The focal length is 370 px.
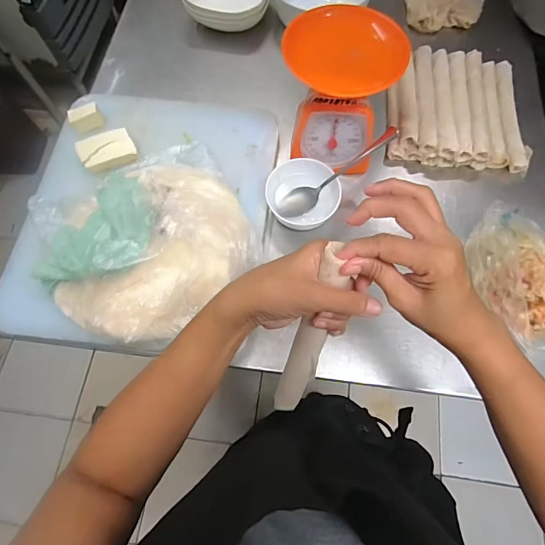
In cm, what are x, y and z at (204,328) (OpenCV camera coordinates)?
(-5.3, 4.3, 29.6)

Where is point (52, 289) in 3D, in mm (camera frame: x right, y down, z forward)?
(-285, 20, 486)

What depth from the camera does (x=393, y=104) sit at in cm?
59.1

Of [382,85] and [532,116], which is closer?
[382,85]

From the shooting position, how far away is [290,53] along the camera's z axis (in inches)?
16.96

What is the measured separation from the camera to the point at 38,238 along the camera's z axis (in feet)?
1.651

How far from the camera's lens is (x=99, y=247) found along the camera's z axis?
45.4 cm

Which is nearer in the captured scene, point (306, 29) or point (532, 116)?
point (306, 29)

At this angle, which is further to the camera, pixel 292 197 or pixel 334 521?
pixel 292 197

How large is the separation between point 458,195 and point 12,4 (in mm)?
1522

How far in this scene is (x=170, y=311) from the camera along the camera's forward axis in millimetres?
449

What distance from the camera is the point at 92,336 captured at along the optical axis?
1.571 ft

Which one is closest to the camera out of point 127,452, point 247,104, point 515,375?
point 515,375

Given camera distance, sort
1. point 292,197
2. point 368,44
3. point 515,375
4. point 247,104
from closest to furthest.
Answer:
point 515,375, point 368,44, point 292,197, point 247,104

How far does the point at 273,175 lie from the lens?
524 millimetres

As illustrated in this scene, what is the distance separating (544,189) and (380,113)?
29.7 centimetres

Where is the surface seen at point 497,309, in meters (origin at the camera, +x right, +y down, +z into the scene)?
(0.290, 0.046, 0.467)

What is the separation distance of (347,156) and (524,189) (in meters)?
0.320

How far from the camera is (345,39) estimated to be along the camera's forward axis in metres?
0.425

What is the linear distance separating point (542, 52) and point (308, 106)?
542mm

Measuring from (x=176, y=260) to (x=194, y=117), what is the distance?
255mm

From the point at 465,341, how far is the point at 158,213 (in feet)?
1.243

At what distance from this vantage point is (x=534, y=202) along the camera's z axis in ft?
1.920
